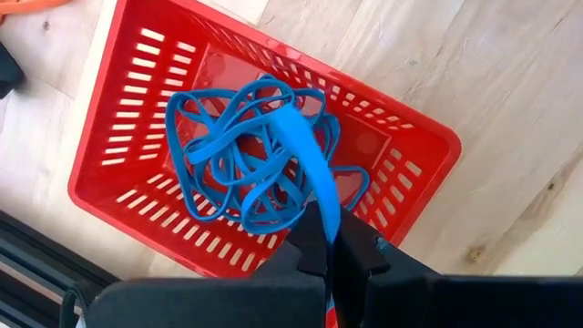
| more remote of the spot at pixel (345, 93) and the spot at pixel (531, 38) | spot at pixel (531, 38) |
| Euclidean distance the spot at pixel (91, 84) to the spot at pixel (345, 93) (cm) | 17.2 |
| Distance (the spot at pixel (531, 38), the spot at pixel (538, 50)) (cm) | 0.7 |
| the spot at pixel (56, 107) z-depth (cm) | 20.3 |
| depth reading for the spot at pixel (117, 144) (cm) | 15.6 |
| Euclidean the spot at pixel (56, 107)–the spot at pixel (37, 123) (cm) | 2.1 |
